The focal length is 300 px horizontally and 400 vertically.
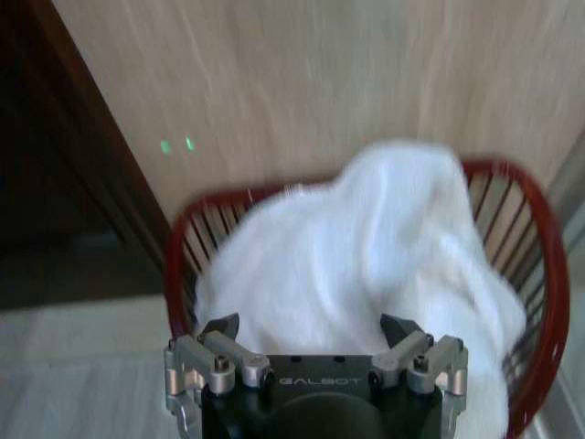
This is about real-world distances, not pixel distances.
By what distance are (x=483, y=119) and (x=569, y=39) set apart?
0.080 metres

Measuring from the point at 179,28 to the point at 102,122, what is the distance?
11.9 cm

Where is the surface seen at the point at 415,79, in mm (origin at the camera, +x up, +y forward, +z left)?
(108, 293, -117)

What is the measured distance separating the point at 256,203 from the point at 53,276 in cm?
58.9

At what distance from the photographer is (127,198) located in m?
0.361

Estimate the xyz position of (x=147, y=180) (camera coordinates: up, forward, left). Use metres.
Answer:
(0.040, 0.362, 0.182)

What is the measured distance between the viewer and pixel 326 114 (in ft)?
1.034

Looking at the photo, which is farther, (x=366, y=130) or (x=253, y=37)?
(x=366, y=130)

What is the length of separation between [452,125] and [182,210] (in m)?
0.325

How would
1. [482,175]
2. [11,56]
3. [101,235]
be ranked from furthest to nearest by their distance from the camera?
[101,235]
[482,175]
[11,56]

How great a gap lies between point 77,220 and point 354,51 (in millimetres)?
557

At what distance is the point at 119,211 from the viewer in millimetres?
374

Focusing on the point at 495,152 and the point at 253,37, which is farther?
the point at 495,152

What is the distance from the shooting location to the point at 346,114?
1.036ft

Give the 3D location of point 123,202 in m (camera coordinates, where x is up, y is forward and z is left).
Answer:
(0.020, 0.361, 0.211)

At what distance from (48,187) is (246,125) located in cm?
41.4

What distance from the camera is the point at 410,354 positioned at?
14.6cm

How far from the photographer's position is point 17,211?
0.540 m

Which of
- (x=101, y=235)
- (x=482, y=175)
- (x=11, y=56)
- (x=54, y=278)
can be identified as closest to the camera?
(x=11, y=56)

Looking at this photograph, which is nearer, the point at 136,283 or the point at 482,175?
the point at 482,175

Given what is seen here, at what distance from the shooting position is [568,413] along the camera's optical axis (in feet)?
1.218

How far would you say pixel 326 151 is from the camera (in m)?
0.344

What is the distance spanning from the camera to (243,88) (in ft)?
0.968
